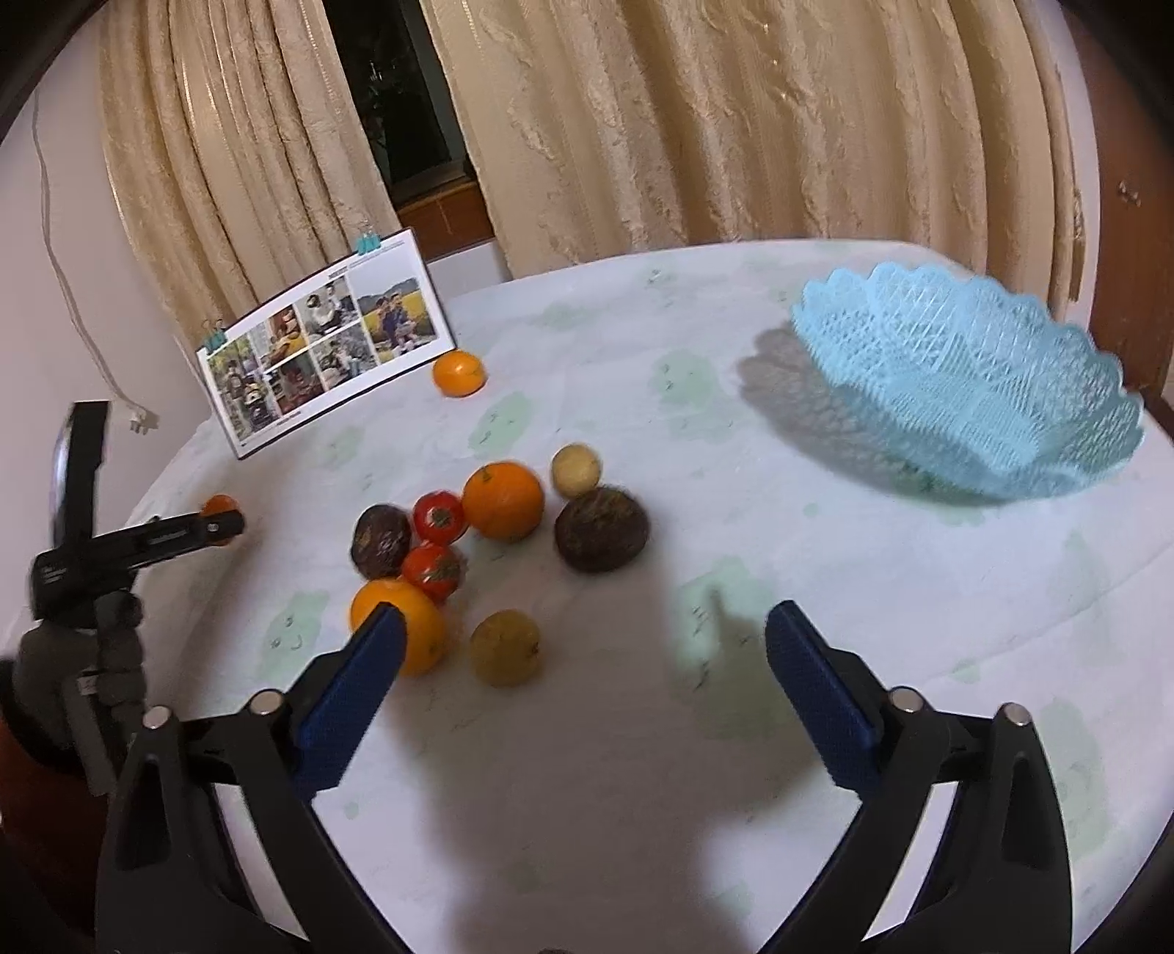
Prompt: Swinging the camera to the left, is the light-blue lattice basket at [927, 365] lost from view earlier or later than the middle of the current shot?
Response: earlier

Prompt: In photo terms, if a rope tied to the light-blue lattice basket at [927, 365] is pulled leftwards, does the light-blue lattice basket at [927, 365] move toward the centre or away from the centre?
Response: toward the centre

